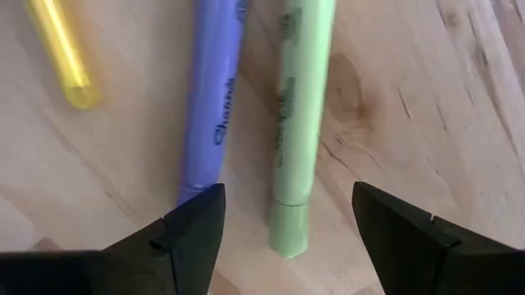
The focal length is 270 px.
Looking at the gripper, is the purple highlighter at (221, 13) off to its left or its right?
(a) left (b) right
a
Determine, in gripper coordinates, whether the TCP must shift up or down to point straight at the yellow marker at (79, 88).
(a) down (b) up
b
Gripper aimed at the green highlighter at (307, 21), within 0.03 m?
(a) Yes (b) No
b
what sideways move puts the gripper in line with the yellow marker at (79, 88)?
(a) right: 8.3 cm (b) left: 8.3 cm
b
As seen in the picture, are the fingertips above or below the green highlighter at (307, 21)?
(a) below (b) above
a
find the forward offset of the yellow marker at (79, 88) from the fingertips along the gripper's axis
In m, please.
0.007 m
